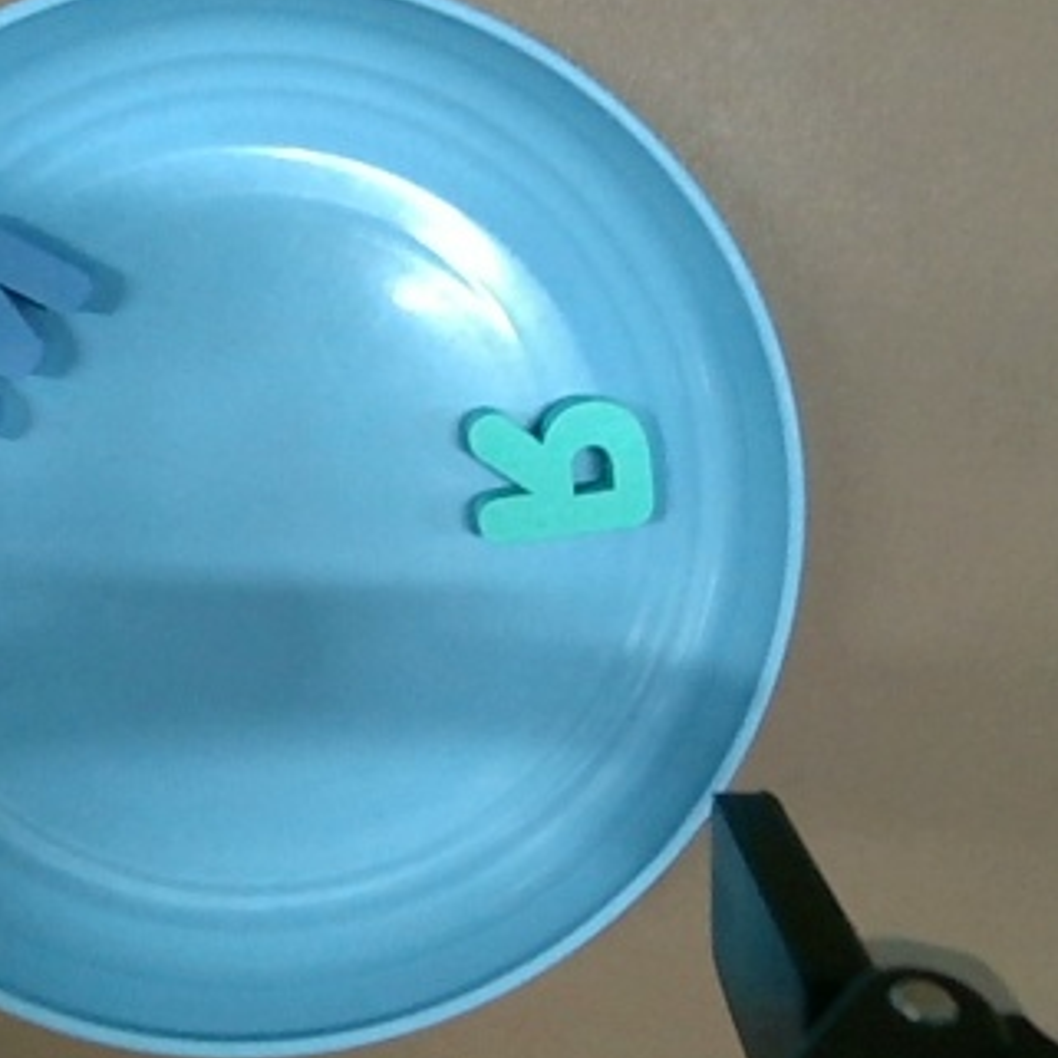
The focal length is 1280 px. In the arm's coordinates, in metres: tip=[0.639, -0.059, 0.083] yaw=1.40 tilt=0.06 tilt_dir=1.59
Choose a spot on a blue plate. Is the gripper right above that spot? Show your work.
Blue plate: at (308, 565)
Going straight down, the gripper lands at: (334, 612)
Offset right in the picture ≈ -0.006 m
Offset up in the picture ≈ 0.009 m
Picture right, in the arm's axes = (cos(yaw), sin(yaw)) = (cos(1.40), sin(1.40)) = (0.170, 0.985)
Picture up, in the arm's axes = (-sin(yaw), cos(yaw)) = (-0.985, 0.170)
Move = offset right × picture right + offset up × picture up = -0.006 × (0.170, 0.985) + 0.009 × (-0.985, 0.170) = (-0.010, -0.004) m
Target = tip + move = (0.639, -0.059) + (-0.010, -0.004) = (0.629, -0.063) m
Distance to move = √((-0.010)² + (-0.004)²) = 0.011 m
Lined up (within 0.02 m)? 0.011 < 0.02, so yes
